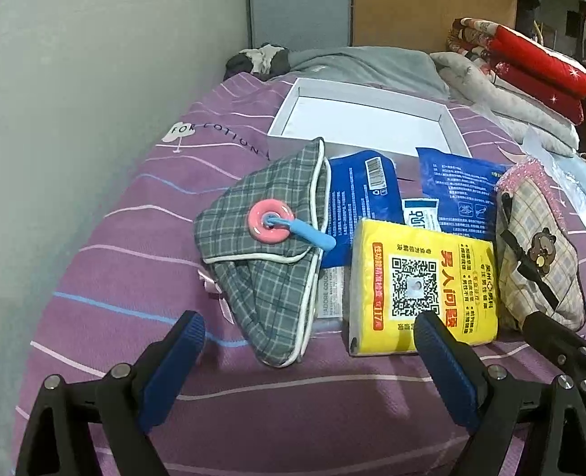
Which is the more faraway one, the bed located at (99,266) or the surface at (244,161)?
The farther one is the surface at (244,161).
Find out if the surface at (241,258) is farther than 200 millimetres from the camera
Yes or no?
No.
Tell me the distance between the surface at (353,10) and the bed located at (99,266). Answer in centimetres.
They're about 124.0 centimetres apart.
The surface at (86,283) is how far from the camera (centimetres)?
That's 14.5 centimetres.
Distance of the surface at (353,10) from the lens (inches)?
About 33.0 inches.
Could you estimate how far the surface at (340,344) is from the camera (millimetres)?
The depth is 138 millimetres.
